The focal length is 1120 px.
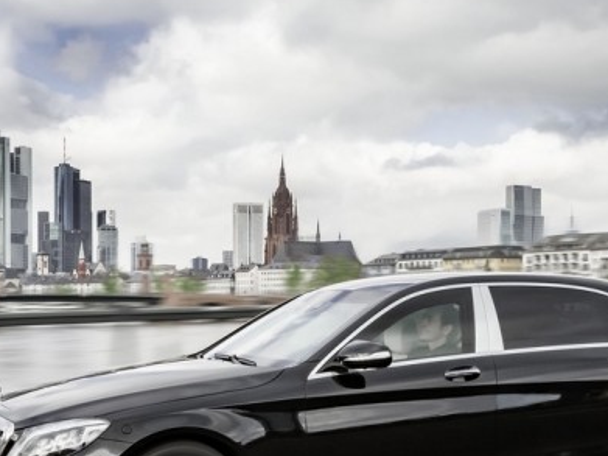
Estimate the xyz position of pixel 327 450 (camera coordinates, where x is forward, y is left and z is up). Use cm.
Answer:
(544, -11, -109)

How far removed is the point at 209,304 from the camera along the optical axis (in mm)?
11033

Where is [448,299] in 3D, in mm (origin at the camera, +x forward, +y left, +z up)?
(6195, -795, -399)

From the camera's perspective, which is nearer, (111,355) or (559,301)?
(559,301)

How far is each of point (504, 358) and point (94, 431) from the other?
2323mm

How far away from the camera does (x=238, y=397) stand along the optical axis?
17.4 feet

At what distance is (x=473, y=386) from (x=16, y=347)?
5.13m

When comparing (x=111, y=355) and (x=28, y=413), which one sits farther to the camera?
(x=111, y=355)

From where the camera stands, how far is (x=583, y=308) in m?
6.57

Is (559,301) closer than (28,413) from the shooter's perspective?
No

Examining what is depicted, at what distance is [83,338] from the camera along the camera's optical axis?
32.9ft

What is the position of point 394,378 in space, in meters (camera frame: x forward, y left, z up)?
(5.71, -0.46, -0.77)

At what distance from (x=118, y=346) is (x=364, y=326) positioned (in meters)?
4.82

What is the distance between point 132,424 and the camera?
502cm

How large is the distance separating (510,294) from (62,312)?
15.9 feet

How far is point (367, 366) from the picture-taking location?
5592 millimetres

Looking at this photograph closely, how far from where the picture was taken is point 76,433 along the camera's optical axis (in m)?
4.99

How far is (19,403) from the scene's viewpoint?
18.0 ft

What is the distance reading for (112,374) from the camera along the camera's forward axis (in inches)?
227

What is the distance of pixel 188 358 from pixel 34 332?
403cm

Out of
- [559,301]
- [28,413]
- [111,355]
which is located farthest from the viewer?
[111,355]

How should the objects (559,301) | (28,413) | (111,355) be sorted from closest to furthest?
1. (28,413)
2. (559,301)
3. (111,355)

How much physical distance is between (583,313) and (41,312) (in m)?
5.19
